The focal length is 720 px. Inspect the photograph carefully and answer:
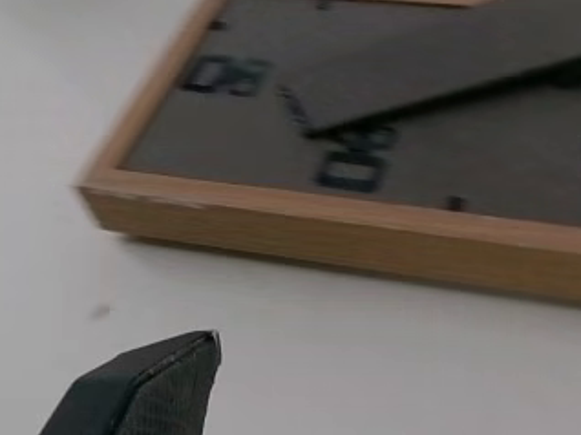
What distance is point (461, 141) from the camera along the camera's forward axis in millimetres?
200

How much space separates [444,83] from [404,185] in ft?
0.133

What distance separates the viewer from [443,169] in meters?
0.194

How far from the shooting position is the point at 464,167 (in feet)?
0.633

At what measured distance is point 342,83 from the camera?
8.80 inches

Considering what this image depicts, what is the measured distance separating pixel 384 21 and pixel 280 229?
0.093m

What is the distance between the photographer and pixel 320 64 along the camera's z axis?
231mm

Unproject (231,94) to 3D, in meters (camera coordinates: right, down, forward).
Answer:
(-0.018, -0.038, 0.236)

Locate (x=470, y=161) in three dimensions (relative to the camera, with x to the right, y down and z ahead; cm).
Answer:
(4.9, -1.5, 19.4)

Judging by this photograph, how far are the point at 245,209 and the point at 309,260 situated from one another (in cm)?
2.3

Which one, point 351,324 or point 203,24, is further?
point 203,24

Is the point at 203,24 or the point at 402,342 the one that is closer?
the point at 402,342

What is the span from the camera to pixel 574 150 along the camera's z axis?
0.189 meters

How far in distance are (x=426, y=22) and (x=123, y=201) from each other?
116 mm

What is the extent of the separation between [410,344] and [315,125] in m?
0.071

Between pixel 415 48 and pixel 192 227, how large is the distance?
3.49 inches

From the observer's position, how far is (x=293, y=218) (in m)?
0.194

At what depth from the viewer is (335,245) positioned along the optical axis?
0.196m

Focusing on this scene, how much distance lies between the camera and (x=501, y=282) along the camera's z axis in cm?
18.2

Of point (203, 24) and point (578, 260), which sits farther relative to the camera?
point (203, 24)

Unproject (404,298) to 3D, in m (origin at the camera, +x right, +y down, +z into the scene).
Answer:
(0.031, 0.022, 0.191)
